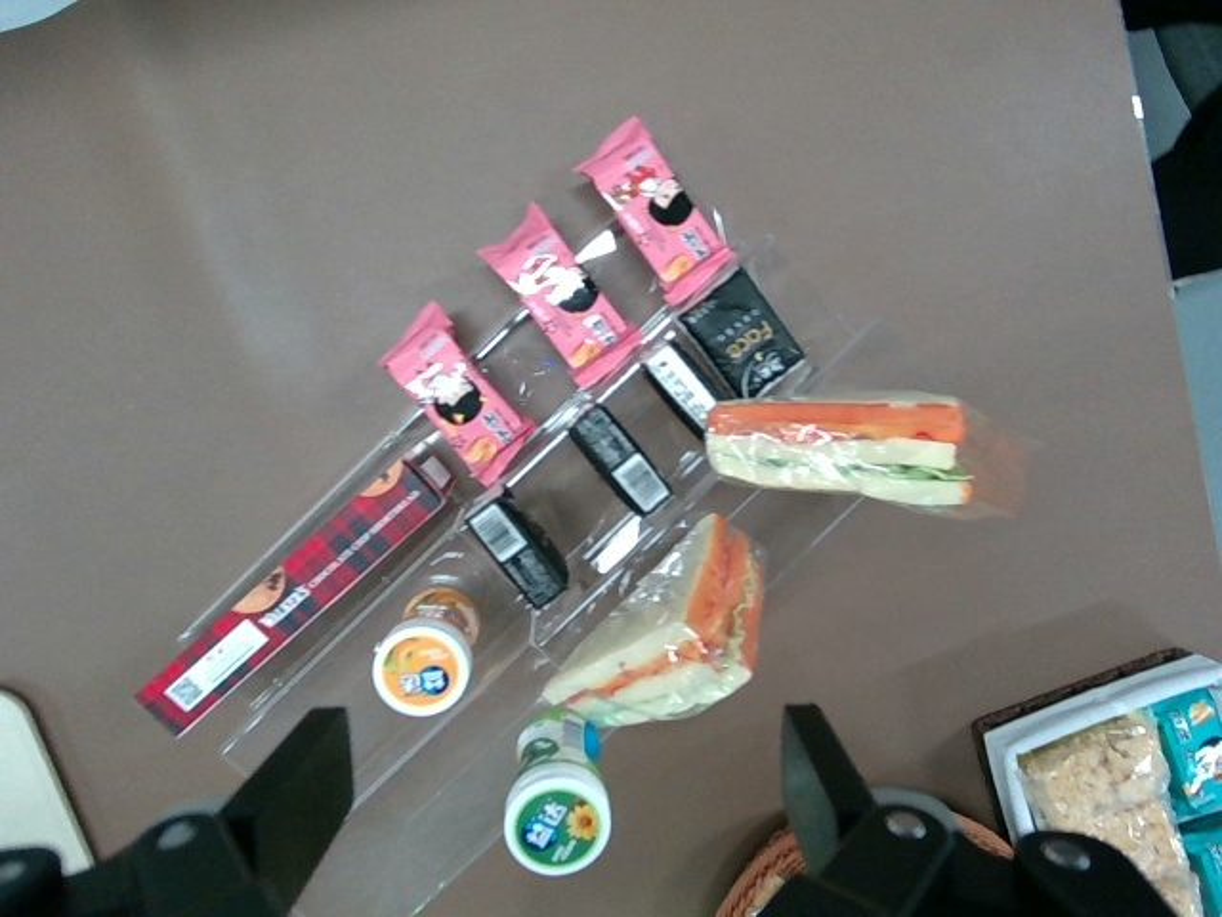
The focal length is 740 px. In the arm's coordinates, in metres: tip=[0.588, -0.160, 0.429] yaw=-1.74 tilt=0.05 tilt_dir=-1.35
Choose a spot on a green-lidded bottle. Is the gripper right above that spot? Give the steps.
Green-lidded bottle: at (556, 807)
Spot straight below the gripper: (584, 468)
Offset right in the picture ≈ -0.016 m
Offset up in the picture ≈ -0.148 m
Picture right, in the arm's axes = (cos(yaw), sin(yaw)) = (cos(-1.74), sin(-1.74)) = (-0.168, -0.986)
Picture up, in the arm's axes = (-sin(yaw), cos(yaw)) = (0.986, -0.168)
Move = offset right × picture right + offset up × picture up = -0.016 × (-0.168, -0.986) + (-0.148) × (0.986, -0.168) = (-0.143, 0.041) m
Target = tip + move = (0.588, -0.160) + (-0.143, 0.041) = (0.445, -0.119) m
Distance to move = √((-0.143)² + 0.041²) = 0.149 m
Lined up (within 0.02 m)? 0.149 ≥ 0.02, so no
